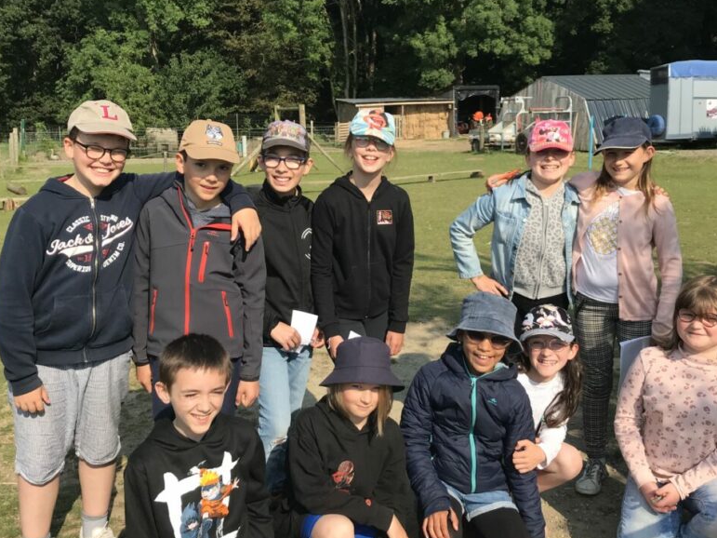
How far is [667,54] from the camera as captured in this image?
45.8m

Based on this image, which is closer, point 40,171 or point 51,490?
point 51,490

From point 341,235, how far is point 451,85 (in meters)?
45.5

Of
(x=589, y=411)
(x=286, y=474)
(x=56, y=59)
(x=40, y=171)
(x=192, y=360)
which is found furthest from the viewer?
(x=56, y=59)

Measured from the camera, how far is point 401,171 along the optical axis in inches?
921

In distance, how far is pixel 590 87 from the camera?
33.6 metres

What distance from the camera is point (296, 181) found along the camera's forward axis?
3643 millimetres

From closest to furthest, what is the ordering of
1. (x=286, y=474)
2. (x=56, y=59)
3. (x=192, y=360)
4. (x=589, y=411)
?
(x=192, y=360), (x=286, y=474), (x=589, y=411), (x=56, y=59)

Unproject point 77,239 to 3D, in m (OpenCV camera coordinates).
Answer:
(-1.20, -0.12, 3.03)

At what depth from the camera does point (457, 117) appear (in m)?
43.7

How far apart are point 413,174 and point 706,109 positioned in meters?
13.6

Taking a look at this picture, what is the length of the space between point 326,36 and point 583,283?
4692cm

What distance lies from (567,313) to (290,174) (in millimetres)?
1705

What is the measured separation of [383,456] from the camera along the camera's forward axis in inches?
126

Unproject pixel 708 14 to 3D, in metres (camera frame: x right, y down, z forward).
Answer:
(23.04, -16.76, 46.72)

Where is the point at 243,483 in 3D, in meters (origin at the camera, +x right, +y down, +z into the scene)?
(-0.47, 0.88, 2.92)

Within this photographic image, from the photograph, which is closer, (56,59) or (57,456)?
(57,456)

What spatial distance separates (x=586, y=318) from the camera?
157 inches

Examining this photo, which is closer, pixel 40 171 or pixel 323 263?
pixel 323 263

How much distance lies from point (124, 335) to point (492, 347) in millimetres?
1701

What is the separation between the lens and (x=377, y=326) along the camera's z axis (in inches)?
154

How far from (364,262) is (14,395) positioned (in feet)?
5.73

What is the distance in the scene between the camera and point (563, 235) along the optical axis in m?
3.90
